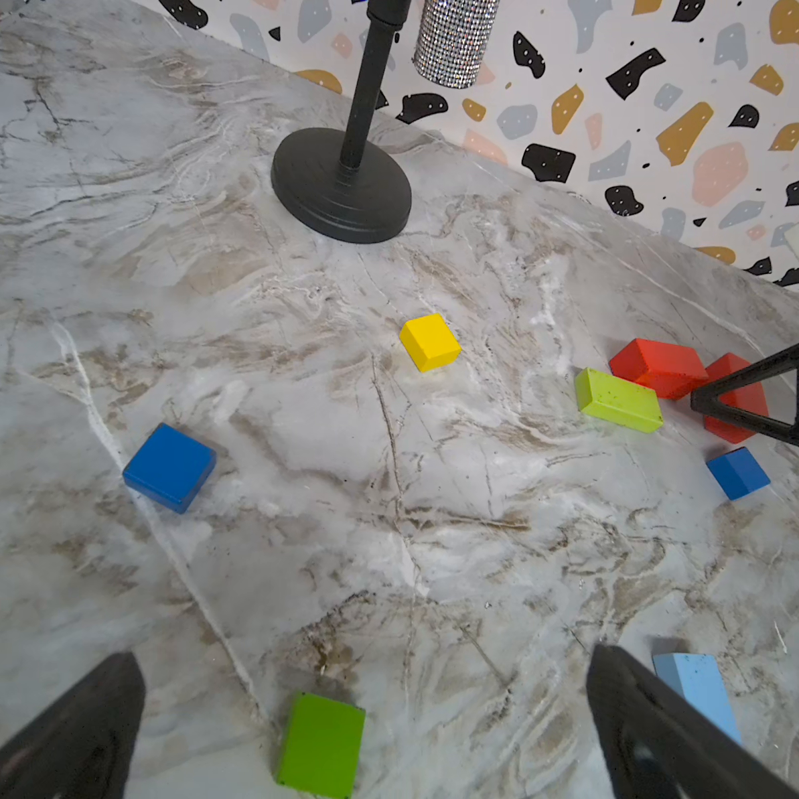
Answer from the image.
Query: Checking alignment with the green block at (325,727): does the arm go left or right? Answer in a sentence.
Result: To reach the green block at (325,727), the hand has to go left.
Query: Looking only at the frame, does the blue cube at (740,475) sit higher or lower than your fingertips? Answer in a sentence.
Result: In the frame, the blue cube at (740,475) appears higher than the fingertips.
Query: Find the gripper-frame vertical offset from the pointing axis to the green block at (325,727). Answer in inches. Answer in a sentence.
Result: The up/down move of the end effector in its own frame that lines it up with the green block at (325,727) is 3.8 in down.
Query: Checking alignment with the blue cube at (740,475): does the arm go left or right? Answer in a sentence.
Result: To reach the blue cube at (740,475), the hand has to go right.
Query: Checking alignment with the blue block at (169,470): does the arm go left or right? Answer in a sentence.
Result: To reach the blue block at (169,470), the hand has to go left.
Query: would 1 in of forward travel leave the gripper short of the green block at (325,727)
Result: yes
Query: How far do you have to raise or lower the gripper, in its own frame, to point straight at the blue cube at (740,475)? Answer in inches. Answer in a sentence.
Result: The up/down offset of the blue cube at (740,475) from the tool axis, in the gripper's frame, is 3.6 in down.
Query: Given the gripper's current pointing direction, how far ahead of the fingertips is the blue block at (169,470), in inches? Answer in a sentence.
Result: The axial distance from the jaws to the blue block at (169,470) is 4.7 in.
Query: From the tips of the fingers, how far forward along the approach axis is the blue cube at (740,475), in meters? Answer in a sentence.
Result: The forward offset of the blue cube at (740,475) from the gripper's fingertips along the gripper's axis is 0.211 m.
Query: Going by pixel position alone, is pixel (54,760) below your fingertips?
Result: Yes.
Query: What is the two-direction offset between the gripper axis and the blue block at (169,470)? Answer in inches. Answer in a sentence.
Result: To center the blue block at (169,470) on the tool axis, the gripper moves 3.6 in left and 1.0 in down.
